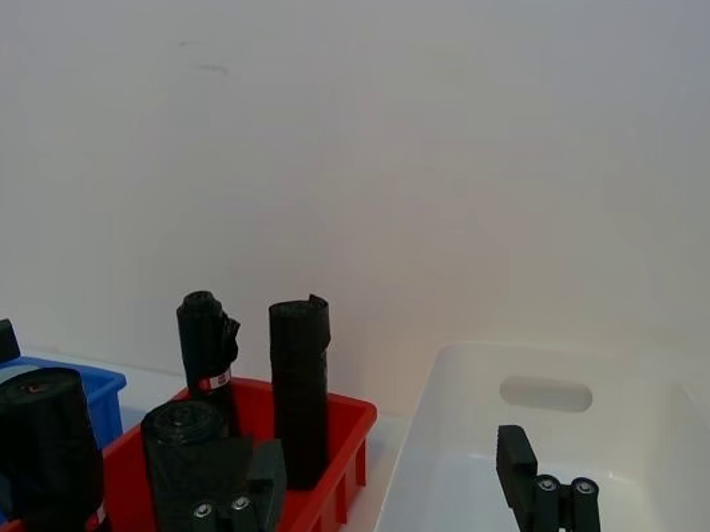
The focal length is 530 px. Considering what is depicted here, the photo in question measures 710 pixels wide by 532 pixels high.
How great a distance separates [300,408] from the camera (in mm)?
425

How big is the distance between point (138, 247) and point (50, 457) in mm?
354

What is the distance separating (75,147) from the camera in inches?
23.73

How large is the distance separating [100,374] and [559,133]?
471 mm

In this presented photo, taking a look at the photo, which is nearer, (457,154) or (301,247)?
(457,154)

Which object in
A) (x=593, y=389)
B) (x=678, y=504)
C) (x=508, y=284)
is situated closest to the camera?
(x=678, y=504)

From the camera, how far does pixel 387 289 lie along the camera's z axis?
525 mm

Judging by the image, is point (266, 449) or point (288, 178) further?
point (288, 178)

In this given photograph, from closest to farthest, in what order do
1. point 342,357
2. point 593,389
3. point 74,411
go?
point 74,411
point 593,389
point 342,357

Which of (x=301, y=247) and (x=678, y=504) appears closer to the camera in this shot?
(x=678, y=504)

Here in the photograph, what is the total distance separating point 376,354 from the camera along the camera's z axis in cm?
55.2

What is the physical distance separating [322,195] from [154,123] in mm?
200

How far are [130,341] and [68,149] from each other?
0.237 metres

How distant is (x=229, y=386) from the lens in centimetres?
46.4

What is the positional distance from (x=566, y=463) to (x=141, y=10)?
0.589 m

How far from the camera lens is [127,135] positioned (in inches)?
22.67

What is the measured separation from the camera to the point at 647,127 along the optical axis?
1.329 feet

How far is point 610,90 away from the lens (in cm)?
40.7

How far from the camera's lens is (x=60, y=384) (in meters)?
0.305

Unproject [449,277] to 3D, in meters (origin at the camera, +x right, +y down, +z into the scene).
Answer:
(0.091, 0.011, 0.499)

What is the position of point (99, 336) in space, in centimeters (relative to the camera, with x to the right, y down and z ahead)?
(-32.3, 8.9, 67.7)

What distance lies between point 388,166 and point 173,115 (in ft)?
0.770

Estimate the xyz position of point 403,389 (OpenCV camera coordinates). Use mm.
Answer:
(51, 131, 553)
